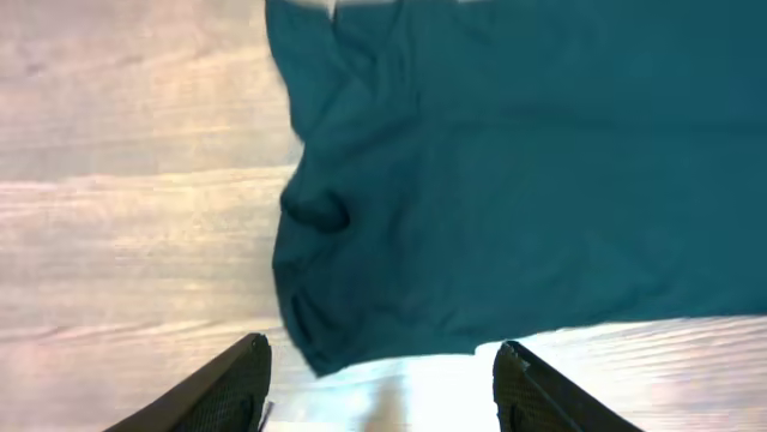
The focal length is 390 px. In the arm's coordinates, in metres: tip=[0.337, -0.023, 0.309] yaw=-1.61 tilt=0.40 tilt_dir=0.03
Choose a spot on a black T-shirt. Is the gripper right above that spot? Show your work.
Black T-shirt: at (523, 197)
Where the gripper would land: (392, 232)
Offset right in the image: about 0.131 m
Offset up in the image: about 0.036 m
Image right, in the arm's axes = (cos(yaw), sin(yaw)) = (cos(-1.61), sin(-1.61)) = (-0.039, -0.999)
Image up, in the arm's axes = (-sin(yaw), cos(yaw)) = (0.999, -0.039)
Move = offset right * image right + offset up * image up = 0.131 * (-0.039, -0.999) + 0.036 * (0.999, -0.039) = (0.031, -0.132) m
Target = tip + move = (0.337, -0.023) + (0.031, -0.132) = (0.368, -0.155) m
Length of the move = sqrt(0.031^2 + (-0.132)^2) = 0.136 m
Lined up (within 0.02 m)? 0.136 >= 0.02, so no
